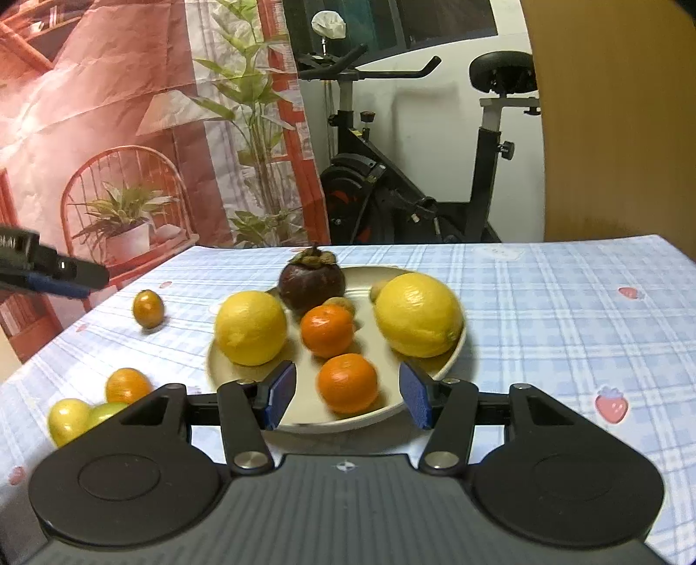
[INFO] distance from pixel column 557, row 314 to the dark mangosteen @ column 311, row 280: 210 mm
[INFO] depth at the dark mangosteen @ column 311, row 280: 266 mm
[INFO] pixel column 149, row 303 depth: 322 mm
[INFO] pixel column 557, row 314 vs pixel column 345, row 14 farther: pixel column 345, row 14
